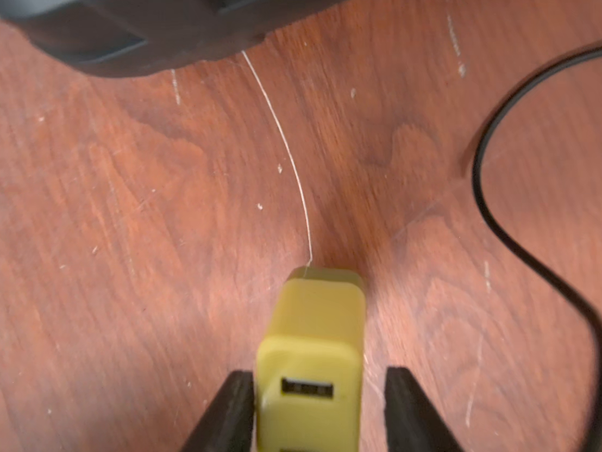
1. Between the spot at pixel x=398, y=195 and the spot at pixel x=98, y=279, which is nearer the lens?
the spot at pixel x=398, y=195
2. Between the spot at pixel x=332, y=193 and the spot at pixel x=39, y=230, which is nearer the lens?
the spot at pixel x=332, y=193
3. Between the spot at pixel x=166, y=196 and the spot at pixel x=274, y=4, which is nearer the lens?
the spot at pixel x=274, y=4
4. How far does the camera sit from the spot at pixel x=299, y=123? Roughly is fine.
roughly 13 centimetres
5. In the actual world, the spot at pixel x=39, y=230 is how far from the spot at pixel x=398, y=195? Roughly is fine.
roughly 15 centimetres
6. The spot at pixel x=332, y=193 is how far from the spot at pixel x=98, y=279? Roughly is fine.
roughly 11 centimetres
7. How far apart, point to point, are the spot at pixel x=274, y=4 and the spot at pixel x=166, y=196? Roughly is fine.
roughly 9 centimetres
